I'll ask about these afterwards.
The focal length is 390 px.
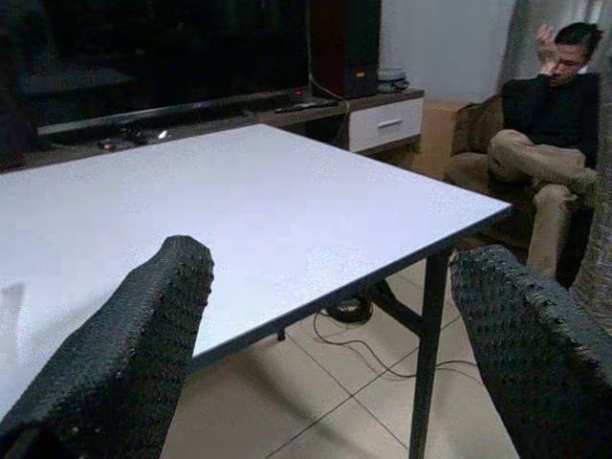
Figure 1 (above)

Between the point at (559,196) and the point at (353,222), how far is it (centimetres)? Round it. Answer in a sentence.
Going straight from the point at (353,222) to the point at (559,196) covers 84 centimetres.
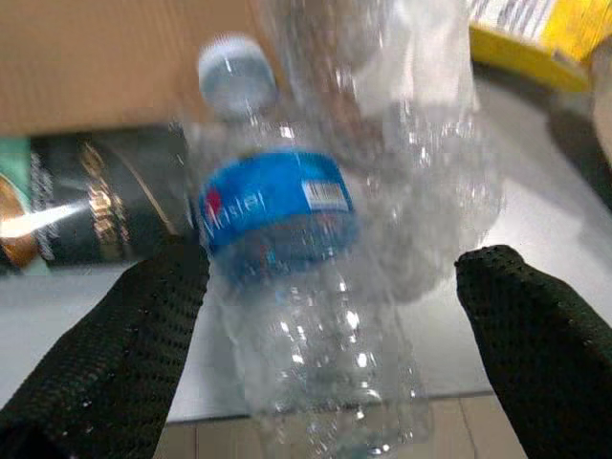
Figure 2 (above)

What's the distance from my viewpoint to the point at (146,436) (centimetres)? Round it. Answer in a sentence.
The camera is separated from the point at (146,436) by 6 centimetres.
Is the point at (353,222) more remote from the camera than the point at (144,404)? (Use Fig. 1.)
Yep
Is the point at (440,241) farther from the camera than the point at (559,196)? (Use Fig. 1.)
Nope
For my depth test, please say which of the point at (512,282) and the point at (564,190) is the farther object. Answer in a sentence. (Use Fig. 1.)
Of the pair the point at (512,282) and the point at (564,190), the one farther out is the point at (564,190).
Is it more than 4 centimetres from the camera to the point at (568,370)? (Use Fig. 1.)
Yep
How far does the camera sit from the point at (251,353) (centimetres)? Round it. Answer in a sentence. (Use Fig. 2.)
The point at (251,353) sits 11 centimetres from the camera.
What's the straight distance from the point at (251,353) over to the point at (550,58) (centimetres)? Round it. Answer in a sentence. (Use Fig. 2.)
The actual distance between the point at (251,353) and the point at (550,58) is close to 19 centimetres.
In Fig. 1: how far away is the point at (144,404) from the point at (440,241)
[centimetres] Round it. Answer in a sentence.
From the point at (440,241) to the point at (144,404) it is 42 centimetres.
